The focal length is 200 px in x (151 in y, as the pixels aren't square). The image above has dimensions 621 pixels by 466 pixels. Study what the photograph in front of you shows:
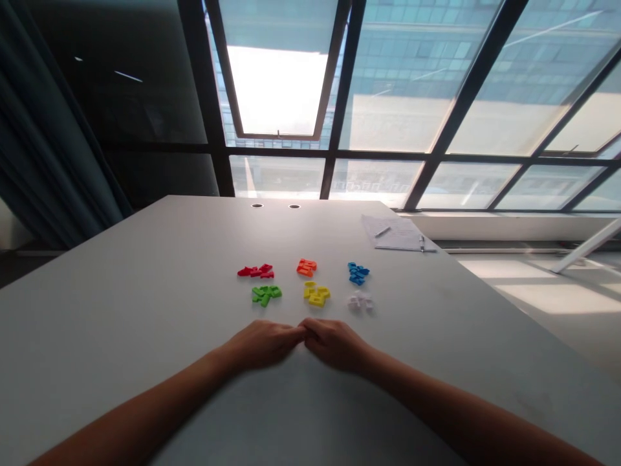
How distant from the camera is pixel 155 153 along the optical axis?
4.393 feet

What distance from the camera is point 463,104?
54.35 inches

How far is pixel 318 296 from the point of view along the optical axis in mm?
480

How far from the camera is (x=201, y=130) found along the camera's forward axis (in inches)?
50.89

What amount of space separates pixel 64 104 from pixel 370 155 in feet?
6.267

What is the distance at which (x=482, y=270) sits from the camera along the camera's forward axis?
5.656 feet

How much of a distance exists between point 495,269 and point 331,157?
1.779 metres

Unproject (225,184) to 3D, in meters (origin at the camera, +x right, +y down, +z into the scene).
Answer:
(-0.680, -0.510, 1.554)

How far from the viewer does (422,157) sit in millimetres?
1686

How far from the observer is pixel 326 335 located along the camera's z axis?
343mm

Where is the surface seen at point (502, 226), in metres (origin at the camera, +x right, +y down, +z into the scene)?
(1.797, -0.078, 2.055)

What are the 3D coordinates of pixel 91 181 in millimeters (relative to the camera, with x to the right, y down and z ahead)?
(-1445, -451, 1214)

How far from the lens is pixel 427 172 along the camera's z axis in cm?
164.4

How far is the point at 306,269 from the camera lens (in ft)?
1.863
